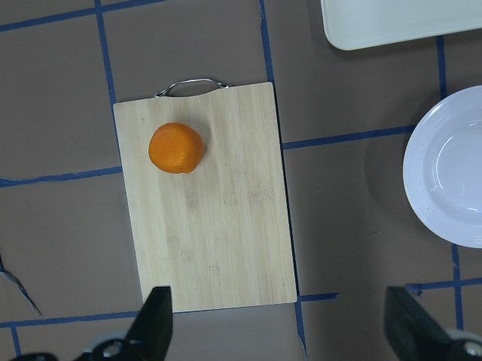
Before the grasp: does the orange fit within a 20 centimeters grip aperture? yes
